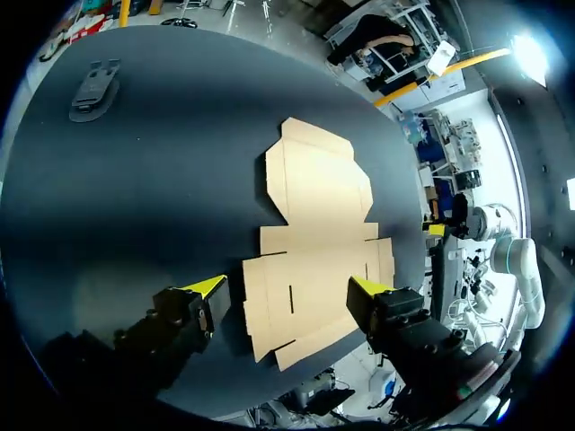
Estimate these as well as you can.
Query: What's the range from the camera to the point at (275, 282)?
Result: 23.7 centimeters
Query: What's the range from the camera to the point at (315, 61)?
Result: 178.3 centimeters
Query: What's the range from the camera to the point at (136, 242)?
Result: 15.2 centimeters
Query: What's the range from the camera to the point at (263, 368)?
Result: 20.1 centimeters
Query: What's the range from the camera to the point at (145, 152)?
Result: 16.8 centimeters
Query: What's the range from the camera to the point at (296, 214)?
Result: 27.4 centimeters
